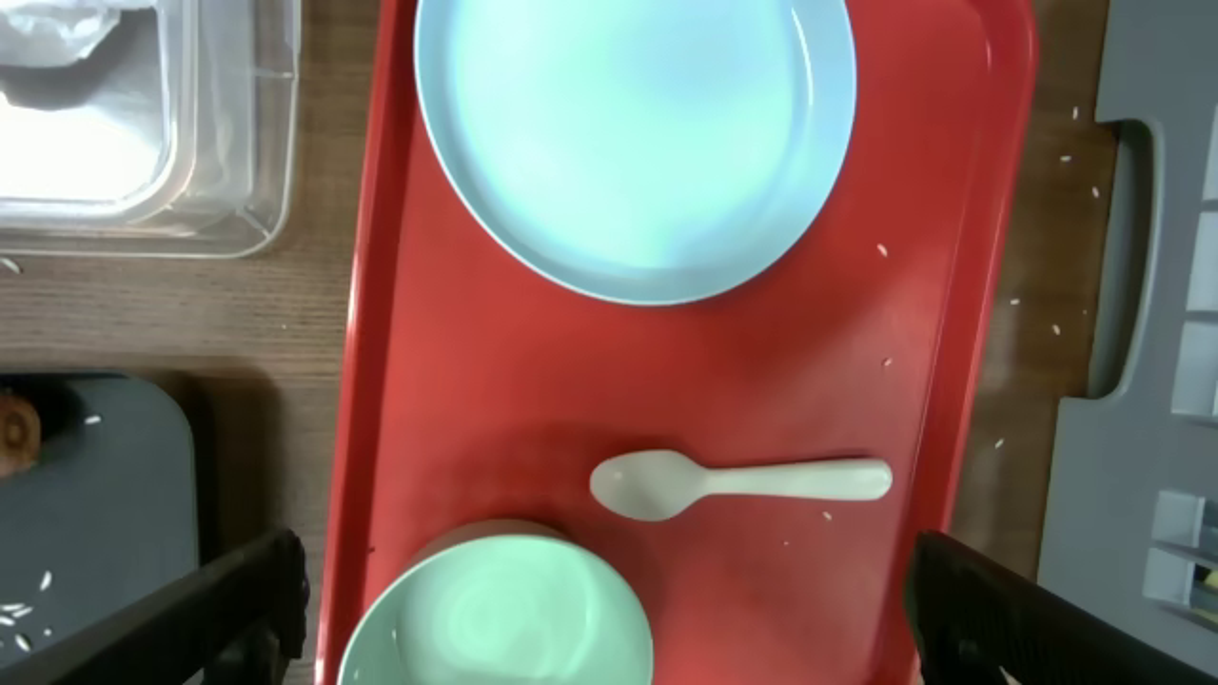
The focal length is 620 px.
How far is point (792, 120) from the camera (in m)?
0.277
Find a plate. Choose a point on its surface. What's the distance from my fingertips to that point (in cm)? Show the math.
Where the fingertips would meet: pixel (603, 563), depth ≈ 9.5 cm
Plate: pixel (638, 134), depth ≈ 26.4 cm
Ahead = object depth − fingertip depth = 26.4 − 9.5 = 16.9 cm
Right of the fingertips ≈ 1.3 cm
Down from the fingertips ≈ -12.4 cm
Straight-line distance = √(ahead² + right² + down²) = √(16.9² + 1.3² + (-12.4)²) = 21.0 cm
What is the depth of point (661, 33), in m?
0.260
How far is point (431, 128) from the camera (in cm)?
23.0
